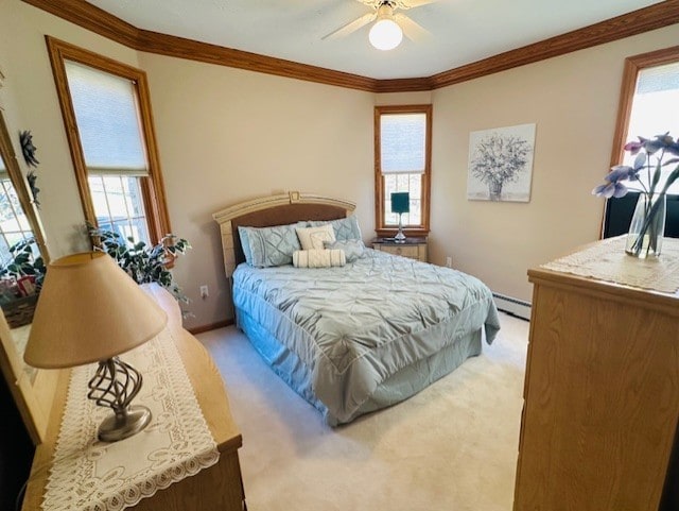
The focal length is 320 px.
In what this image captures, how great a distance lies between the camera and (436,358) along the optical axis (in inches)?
95.3

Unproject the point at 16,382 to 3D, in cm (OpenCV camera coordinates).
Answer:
(-81, 32, 81)

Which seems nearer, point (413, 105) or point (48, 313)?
point (48, 313)

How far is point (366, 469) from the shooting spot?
5.75ft

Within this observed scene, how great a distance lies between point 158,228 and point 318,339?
202 cm

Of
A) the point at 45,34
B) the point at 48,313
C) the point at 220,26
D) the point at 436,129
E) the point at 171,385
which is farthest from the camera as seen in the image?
the point at 436,129

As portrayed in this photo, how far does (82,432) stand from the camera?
0.93m

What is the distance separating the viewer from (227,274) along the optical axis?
3430 millimetres

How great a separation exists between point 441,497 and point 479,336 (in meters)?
1.44

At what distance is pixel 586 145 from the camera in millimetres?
2979

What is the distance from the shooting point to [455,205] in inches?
165

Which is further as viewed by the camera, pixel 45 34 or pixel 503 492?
pixel 45 34

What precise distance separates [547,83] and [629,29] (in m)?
0.64

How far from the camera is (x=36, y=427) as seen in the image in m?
0.89

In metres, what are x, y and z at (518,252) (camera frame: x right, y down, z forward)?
(1.99, -0.04, 3.61)

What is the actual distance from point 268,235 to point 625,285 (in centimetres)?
295

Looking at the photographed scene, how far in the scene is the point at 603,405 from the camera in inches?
35.4

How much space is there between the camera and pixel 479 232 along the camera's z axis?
398 centimetres

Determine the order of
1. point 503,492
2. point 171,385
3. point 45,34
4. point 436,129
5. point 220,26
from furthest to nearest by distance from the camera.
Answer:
1. point 436,129
2. point 220,26
3. point 45,34
4. point 503,492
5. point 171,385

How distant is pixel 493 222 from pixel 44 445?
13.2 ft

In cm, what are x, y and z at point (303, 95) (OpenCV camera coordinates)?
(-41, -184, 373)

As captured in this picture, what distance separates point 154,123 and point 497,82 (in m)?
3.50
